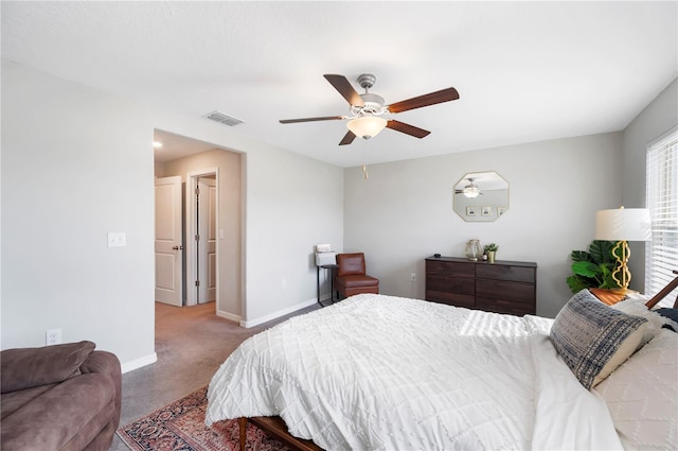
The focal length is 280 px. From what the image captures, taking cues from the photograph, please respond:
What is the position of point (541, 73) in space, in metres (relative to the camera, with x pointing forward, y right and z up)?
(2.01, 1.47, 1.09)

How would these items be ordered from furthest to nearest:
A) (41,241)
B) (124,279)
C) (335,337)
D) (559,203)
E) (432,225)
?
(432,225) > (559,203) > (124,279) > (41,241) > (335,337)

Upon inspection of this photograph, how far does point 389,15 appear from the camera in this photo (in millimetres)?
1468

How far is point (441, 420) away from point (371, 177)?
4339 millimetres

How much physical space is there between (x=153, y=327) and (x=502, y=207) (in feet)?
14.7

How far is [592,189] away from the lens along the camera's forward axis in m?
3.42

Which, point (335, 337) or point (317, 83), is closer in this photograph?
point (335, 337)

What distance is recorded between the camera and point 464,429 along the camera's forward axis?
976mm

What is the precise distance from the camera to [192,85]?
2.23m

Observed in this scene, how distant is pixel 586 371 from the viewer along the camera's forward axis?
3.74 feet

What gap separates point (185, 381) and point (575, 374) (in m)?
2.67

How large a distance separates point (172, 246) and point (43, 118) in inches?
110

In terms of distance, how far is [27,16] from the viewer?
149 cm

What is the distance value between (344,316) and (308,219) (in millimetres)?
2742

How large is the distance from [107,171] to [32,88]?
0.68 m

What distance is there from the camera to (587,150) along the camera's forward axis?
3432mm

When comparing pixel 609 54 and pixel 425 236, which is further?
pixel 425 236

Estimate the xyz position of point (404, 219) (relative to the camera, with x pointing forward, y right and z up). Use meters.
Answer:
(4.72, 1.10, 0.11)

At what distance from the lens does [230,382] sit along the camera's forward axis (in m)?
1.53

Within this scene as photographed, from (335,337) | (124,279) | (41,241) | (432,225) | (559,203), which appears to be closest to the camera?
(335,337)

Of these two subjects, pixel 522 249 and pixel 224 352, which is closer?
pixel 224 352

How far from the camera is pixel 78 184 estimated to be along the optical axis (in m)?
2.23

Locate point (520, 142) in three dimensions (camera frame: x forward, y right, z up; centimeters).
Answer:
(376, 245, 111)
